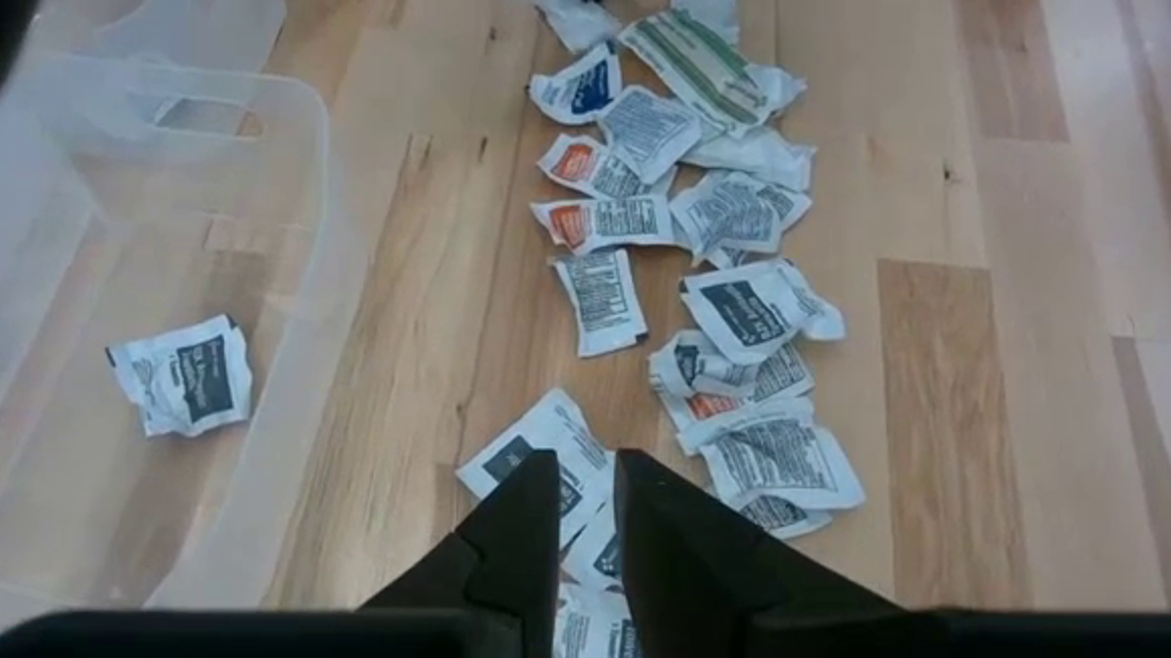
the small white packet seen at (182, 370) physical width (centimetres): 5
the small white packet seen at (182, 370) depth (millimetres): 268
